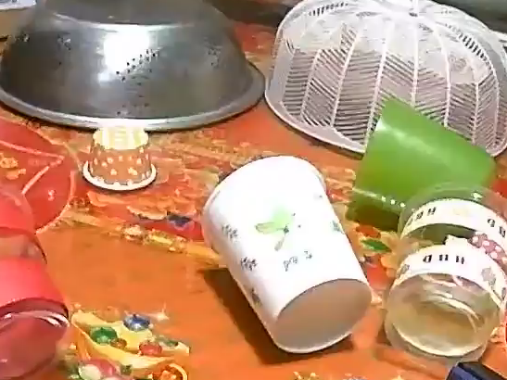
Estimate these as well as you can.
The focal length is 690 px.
Moving the metal bowl at x=118, y=52 over to the green cup at x=411, y=152 requires a horizontal shift in the frame to the right.
The white paper cup at x=272, y=223 is the target; the vertical direction the green cup at x=411, y=152 needs to travel in the image is down.
Given the location of the white paper cup at x=272, y=223, the move that brings the metal bowl at x=118, y=52 there in camera terms is 0.103 m right, 0.129 m down and 0.218 m back.
